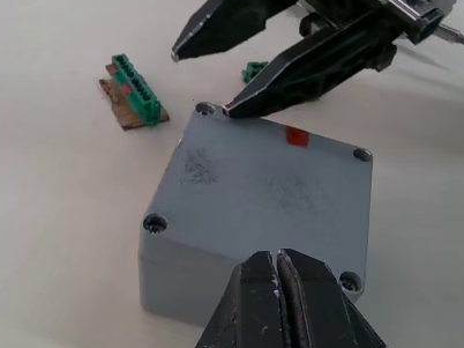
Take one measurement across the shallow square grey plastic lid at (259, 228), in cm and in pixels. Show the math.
True size ≈ 6.9 cm
Opposite edges: (150, 201), (366, 255)
Size in pixels = sqrt((366 - 150)^2 + (255 - 201)^2) = 223 px
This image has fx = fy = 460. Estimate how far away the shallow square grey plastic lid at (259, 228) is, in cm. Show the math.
Distance from the camera = focal length * true size / size in pixels = 460 * 6.9 / 223 = 14.2 cm
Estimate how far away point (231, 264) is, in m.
0.134
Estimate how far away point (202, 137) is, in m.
0.158
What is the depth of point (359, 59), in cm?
16.8
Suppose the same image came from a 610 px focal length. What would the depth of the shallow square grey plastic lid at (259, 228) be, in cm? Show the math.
Distance from the camera = focal length * true size / size in pixels = 610 * 6.9 / 223 = 18.9 cm
